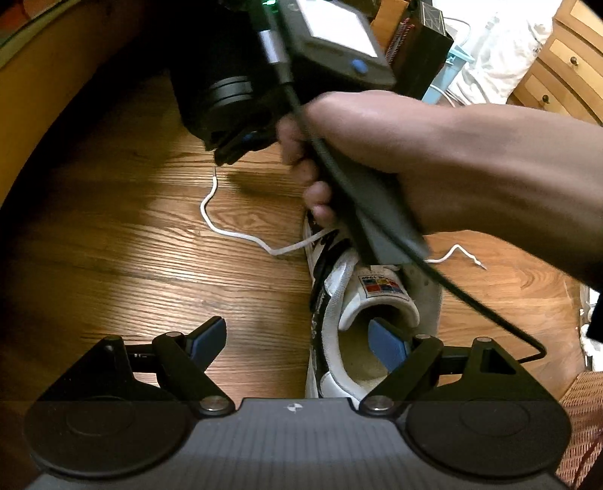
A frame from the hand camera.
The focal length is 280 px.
Report the depth value at the wooden floor at (112, 245). Report lengths in centimetres. No need to be exact.
Answer:
From the viewpoint of this photo, the wooden floor at (112, 245) is 26 centimetres away.
Can you see whether the black box at (426, 41) or the white sneaker at (381, 297) is farther from the camera?
Answer:
For the black box at (426, 41) versus the white sneaker at (381, 297), the deeper object is the black box.
Let me know the depth of pixel (265, 343). Report lengths in centimetres. No need to be exact.
Answer:
The depth of pixel (265, 343) is 25 centimetres.
The white sneaker at (381, 297) is how far from the black box at (426, 41), in centimetres? No need to be exact.
Answer:
The segment joining the black box at (426, 41) and the white sneaker at (381, 297) has a length of 37 centimetres.
How far does the camera sit from pixel (247, 243), in centimetres? No need to be exact.
Answer:
The depth of pixel (247, 243) is 30 centimetres.
For this image, determine the depth of pixel (106, 222). Report lengths in centimetres. No need to be exact.
Answer:
Pixel (106, 222) lies at roughly 27 centimetres from the camera.
Depth of pixel (518, 181) from the viewer, in centimetres? No need to be exact.
Answer:
From where the picture was taken, pixel (518, 181) is about 8 centimetres away.
I want to know how far pixel (400, 249) is from the camera. Report lengths in centimetres. No need to be exact.
Answer:
The distance between the lens and pixel (400, 249) is 13 centimetres.
